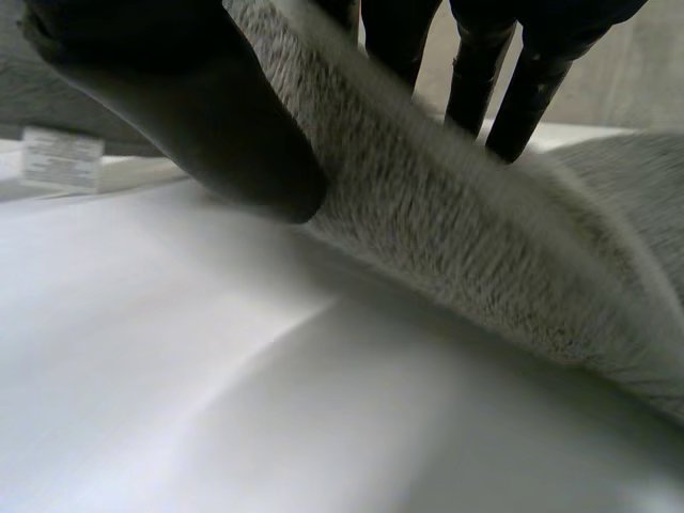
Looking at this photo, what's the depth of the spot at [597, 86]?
551 millimetres.

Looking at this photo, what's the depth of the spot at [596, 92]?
554 millimetres.

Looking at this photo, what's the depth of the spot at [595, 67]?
546 millimetres.

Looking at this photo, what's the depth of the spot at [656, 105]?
518 millimetres.

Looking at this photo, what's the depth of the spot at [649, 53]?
506 millimetres.

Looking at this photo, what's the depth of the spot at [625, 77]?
529 millimetres.

